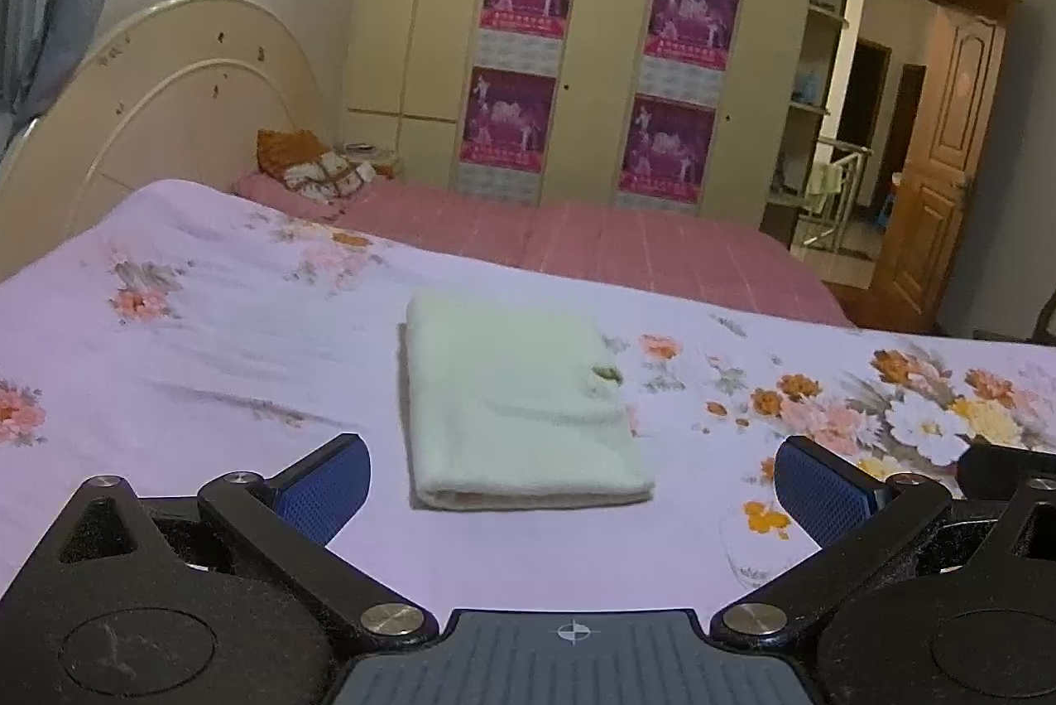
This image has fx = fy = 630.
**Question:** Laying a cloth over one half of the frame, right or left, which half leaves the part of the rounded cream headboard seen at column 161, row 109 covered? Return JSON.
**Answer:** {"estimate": "left"}

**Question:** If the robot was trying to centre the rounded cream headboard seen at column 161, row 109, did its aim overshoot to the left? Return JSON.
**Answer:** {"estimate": "no"}

